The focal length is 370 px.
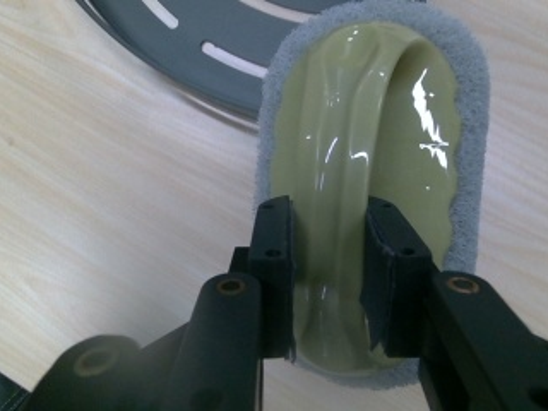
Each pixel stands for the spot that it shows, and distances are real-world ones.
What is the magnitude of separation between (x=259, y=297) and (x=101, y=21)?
0.853ft

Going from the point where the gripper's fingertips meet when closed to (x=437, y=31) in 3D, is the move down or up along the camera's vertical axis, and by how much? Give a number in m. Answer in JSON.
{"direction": "up", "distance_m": 0.072}

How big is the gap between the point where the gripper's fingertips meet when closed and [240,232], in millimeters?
144

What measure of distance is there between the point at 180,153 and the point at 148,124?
1.20 inches

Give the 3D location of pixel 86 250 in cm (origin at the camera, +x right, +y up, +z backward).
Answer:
(-13.2, -3.2, -26.7)

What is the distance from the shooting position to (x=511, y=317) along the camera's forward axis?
0.197 ft

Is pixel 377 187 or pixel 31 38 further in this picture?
pixel 31 38

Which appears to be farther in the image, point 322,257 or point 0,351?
point 0,351

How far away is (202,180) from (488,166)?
18.5 cm

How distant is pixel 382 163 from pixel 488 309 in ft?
0.250

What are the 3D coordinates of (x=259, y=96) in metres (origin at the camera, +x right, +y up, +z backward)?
(-0.009, 0.071, -0.244)

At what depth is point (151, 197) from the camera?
25.9cm

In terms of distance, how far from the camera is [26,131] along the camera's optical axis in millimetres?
270

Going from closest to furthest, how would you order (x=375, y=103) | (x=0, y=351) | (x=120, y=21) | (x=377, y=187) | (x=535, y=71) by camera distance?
1. (x=375, y=103)
2. (x=377, y=187)
3. (x=535, y=71)
4. (x=120, y=21)
5. (x=0, y=351)

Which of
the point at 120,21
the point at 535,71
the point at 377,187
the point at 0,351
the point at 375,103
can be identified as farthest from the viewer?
the point at 0,351

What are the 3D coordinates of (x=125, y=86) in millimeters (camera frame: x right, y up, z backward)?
(-101, 82, -258)

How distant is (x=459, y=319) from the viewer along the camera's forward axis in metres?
0.060

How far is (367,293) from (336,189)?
0.030m

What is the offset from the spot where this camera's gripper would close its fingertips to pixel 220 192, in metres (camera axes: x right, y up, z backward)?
(-0.050, 0.015, -0.140)

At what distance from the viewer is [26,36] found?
0.267 m

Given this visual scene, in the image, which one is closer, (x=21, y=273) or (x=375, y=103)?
(x=375, y=103)

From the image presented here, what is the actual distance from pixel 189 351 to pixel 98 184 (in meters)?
0.238

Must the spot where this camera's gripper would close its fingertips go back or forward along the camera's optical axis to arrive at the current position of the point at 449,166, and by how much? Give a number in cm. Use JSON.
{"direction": "forward", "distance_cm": 2.0}

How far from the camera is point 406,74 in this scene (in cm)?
12.9

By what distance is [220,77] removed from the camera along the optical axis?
0.812 feet

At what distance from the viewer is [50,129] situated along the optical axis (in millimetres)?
268

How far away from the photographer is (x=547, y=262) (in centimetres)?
22.5
